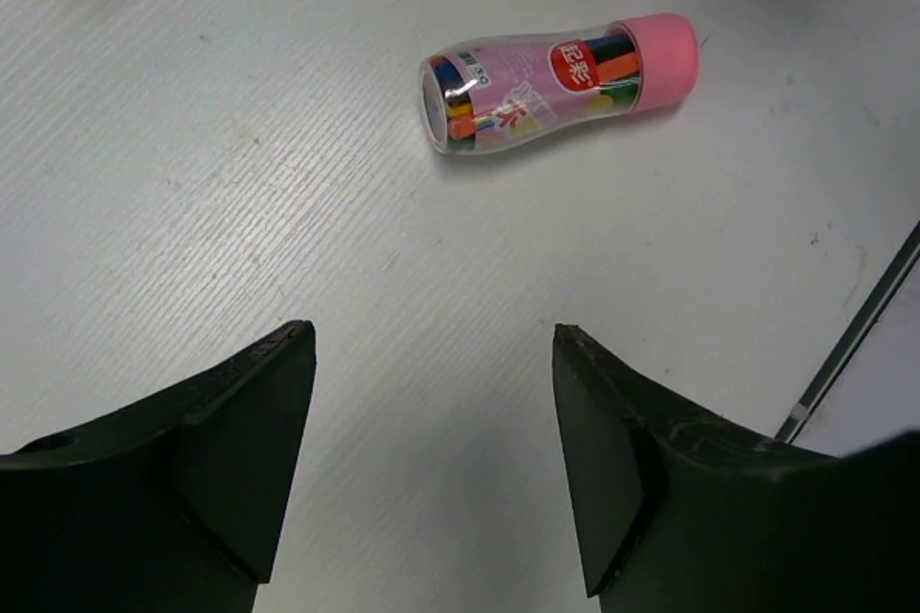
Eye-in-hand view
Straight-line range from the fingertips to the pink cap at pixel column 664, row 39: 0.20 meters.
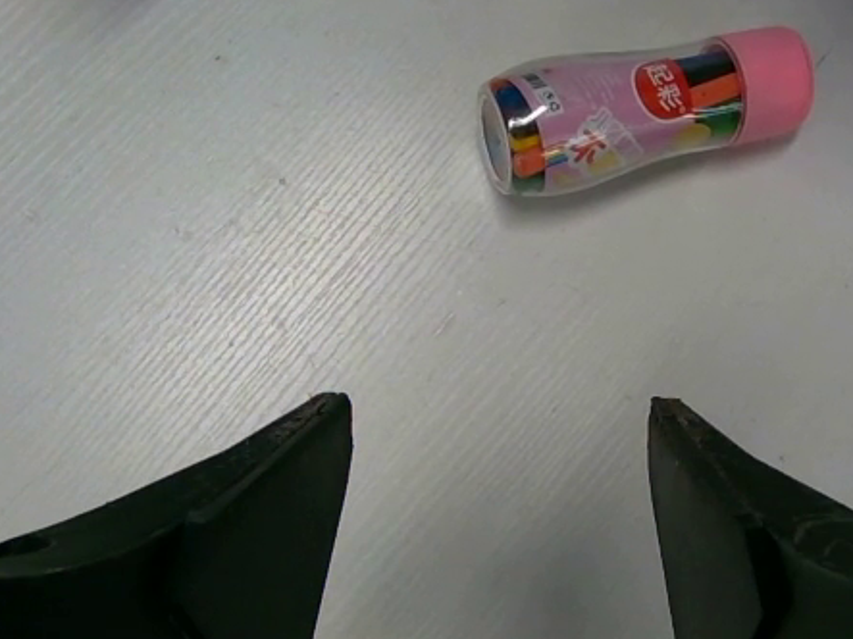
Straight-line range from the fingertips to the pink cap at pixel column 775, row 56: 0.20 meters.
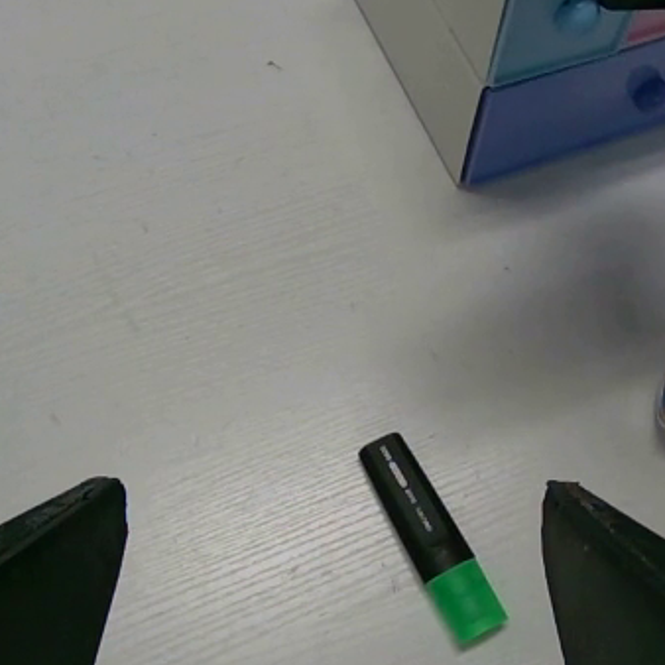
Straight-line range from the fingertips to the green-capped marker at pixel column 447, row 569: 0.22 meters.
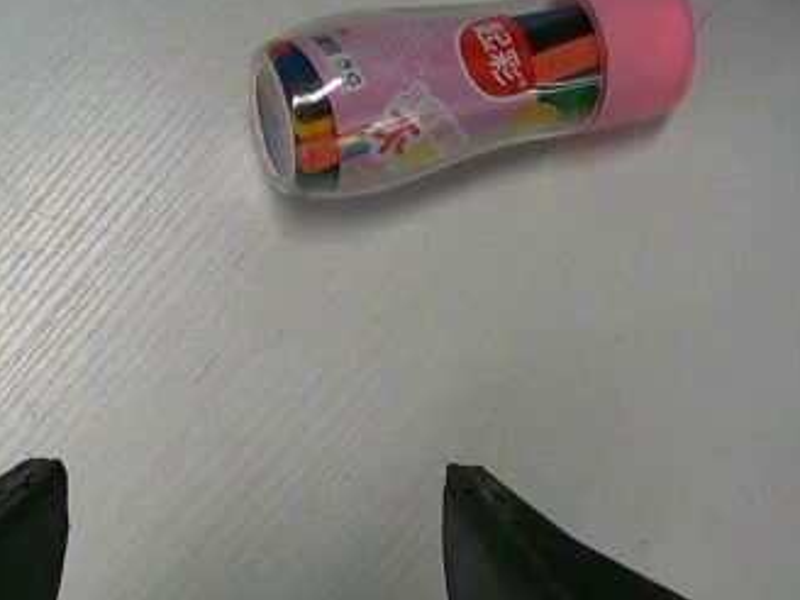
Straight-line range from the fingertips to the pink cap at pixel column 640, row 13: 0.20 meters.
